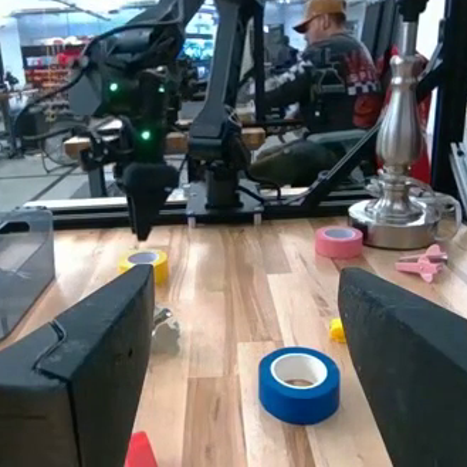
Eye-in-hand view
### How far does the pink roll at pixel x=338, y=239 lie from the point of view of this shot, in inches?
25.6 in.

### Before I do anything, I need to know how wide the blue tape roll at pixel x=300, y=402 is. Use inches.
2.5 in.

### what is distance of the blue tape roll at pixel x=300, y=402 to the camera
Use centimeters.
35.4 cm.

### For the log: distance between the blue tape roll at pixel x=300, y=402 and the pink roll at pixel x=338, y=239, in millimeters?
336 mm.

